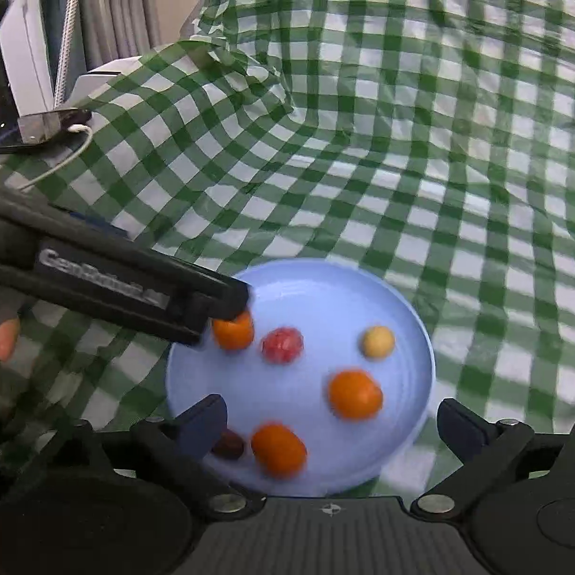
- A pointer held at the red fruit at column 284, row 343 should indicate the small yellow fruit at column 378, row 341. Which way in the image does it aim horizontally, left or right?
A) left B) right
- B)
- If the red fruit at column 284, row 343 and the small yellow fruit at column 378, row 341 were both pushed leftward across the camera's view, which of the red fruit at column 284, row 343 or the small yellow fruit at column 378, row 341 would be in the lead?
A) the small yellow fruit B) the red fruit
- B)
